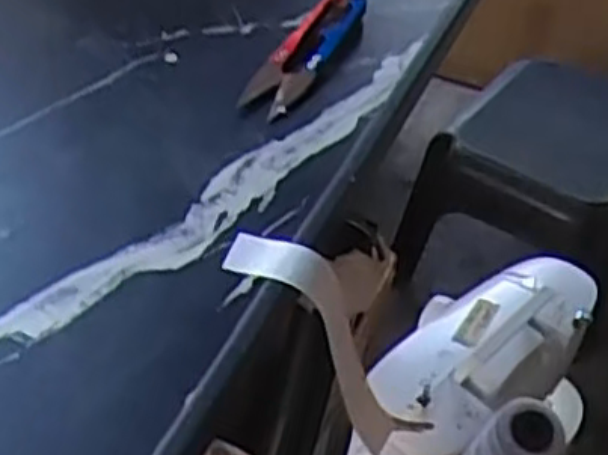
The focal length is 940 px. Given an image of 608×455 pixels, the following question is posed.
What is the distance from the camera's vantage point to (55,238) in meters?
0.328

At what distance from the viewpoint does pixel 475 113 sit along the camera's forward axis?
1219mm

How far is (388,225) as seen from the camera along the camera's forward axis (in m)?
1.534

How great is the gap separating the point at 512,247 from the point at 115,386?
1.059 metres

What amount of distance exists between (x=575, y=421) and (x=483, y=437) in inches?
14.52

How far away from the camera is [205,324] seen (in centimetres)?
30.4

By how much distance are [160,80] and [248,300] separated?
13.6cm

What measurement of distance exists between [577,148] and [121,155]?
3.023 feet

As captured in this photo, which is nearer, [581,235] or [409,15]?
[409,15]

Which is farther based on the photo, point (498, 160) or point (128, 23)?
point (498, 160)

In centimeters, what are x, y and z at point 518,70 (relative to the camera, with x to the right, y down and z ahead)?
(28.9, -21.3, 126.3)

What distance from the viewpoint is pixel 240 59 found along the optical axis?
0.416 metres

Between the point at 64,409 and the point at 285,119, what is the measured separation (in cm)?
15.9

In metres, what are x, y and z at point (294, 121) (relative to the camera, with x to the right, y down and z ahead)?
(-0.004, -0.044, 0.387)

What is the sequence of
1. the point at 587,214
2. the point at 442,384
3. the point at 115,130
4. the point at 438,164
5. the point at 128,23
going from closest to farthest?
the point at 115,130
the point at 128,23
the point at 442,384
the point at 587,214
the point at 438,164

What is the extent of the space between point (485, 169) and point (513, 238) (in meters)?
0.123

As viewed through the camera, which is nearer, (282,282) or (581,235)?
(282,282)

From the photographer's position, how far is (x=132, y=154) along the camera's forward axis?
368 millimetres

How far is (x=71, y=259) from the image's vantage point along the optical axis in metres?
0.321

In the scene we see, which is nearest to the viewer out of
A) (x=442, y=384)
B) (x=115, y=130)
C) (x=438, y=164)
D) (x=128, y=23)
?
(x=115, y=130)

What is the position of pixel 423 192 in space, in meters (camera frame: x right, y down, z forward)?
(0.178, -0.053, 1.403)

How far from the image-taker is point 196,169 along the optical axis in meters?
0.359

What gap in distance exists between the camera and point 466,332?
2.987 ft
